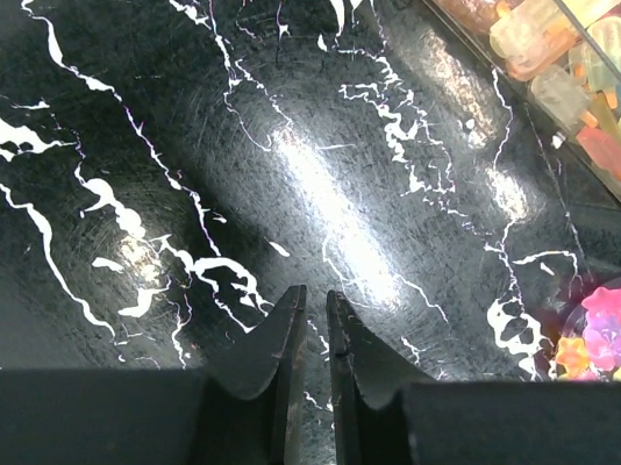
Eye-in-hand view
**Question:** how far away is the spot at pixel [365, 187] from the camera in this shot
**Answer:** 200 millimetres.

**Question:** Determine whether the spot at pixel [190, 28] is positioned at a distance of less than 260 millimetres from the camera. Yes or no?
**Answer:** Yes.

**Question:** From the camera's point of view, which is nearer: the spot at pixel [585, 321] or the spot at pixel [275, 227]?
**Answer:** The spot at pixel [275, 227].

**Question:** If I'm looking through this camera, how far away is the spot at pixel [479, 120]?
**Answer:** 204 millimetres.

**Question:** The spot at pixel [288, 255]: less than 400 millimetres from camera? Yes or no?
**Answer:** Yes.

**Question:** For this image, determine the depth of the spot at pixel [138, 191].
**Answer:** 179 millimetres.

